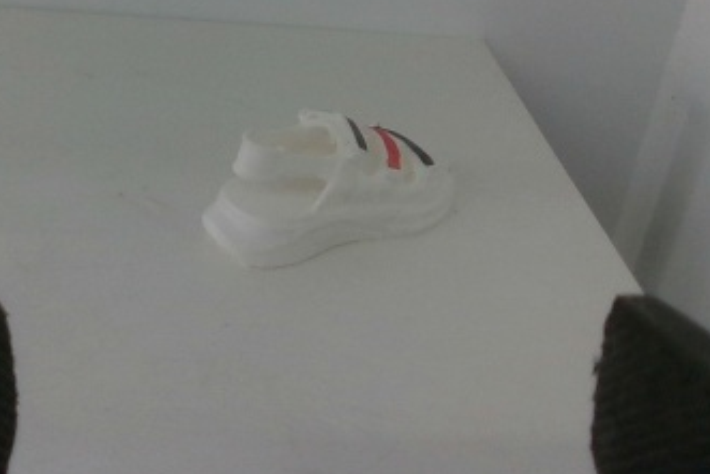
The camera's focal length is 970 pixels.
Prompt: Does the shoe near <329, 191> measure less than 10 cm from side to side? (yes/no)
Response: Yes

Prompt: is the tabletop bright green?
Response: no, it's whitish grey

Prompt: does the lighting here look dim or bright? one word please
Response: dim

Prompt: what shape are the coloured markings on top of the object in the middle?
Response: they're narrow, slightly curved stripes.

